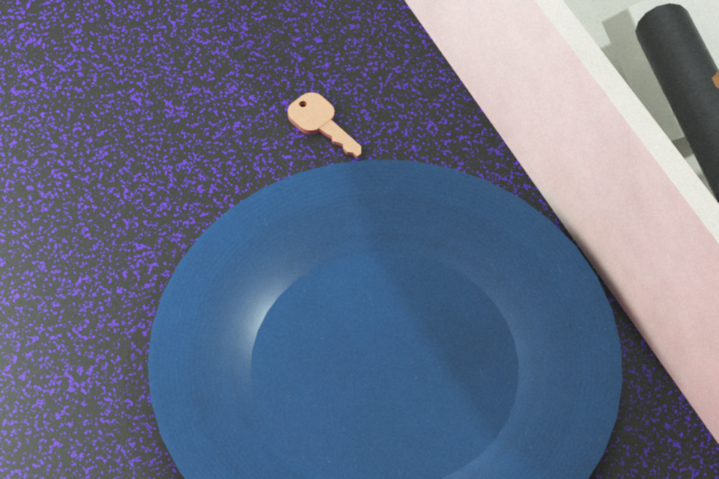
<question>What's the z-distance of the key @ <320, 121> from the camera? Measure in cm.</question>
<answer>93.0 centimetres</answer>
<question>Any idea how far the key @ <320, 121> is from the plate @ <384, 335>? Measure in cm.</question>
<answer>12.6 centimetres</answer>
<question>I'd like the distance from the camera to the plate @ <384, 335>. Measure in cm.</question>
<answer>86.6 centimetres</answer>
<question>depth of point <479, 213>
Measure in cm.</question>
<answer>89.2 centimetres</answer>
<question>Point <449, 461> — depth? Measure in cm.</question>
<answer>83.2 centimetres</answer>
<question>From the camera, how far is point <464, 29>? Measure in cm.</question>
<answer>91.6 centimetres</answer>
